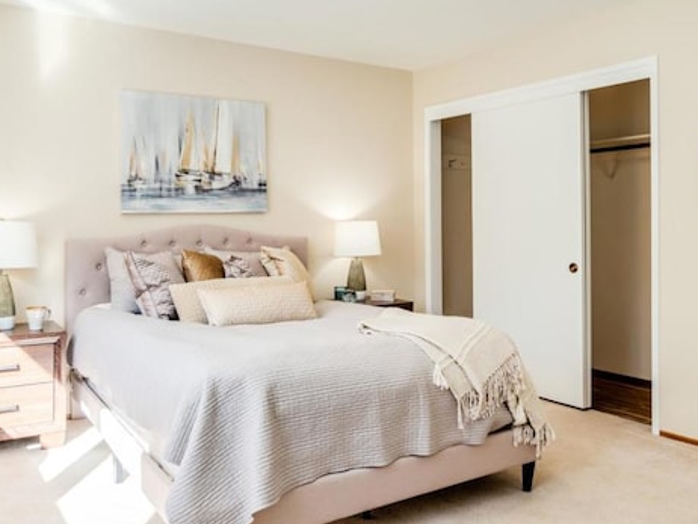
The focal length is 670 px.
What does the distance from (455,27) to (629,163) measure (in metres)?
1.76

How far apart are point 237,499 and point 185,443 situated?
9.1 inches

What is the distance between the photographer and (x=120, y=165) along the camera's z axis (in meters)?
3.98

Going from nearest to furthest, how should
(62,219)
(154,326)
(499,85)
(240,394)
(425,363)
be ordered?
(240,394) < (425,363) < (154,326) < (62,219) < (499,85)

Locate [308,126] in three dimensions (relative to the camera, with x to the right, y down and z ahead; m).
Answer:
(-0.29, -0.98, 4.75)

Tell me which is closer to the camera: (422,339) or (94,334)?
(422,339)

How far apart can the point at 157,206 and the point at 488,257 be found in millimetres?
2300

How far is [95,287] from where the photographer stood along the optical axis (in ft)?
12.7

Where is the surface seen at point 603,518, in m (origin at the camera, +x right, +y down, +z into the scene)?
(0.97, 0.98, 2.63)

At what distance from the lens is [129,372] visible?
265 centimetres

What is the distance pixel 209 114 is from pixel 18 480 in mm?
2401

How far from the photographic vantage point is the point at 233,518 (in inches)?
79.5

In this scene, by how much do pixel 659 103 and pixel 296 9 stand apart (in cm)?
207

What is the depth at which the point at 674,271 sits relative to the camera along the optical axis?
3632mm

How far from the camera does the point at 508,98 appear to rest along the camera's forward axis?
452 centimetres

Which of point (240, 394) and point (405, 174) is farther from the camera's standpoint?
point (405, 174)

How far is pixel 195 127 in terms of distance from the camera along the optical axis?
4.21m

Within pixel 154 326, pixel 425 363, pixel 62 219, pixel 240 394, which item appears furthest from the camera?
pixel 62 219

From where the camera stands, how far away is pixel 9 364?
3.27m

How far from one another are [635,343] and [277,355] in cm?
357

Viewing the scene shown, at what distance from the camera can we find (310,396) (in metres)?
2.21

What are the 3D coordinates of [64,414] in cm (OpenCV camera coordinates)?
(-146, 78, 339)
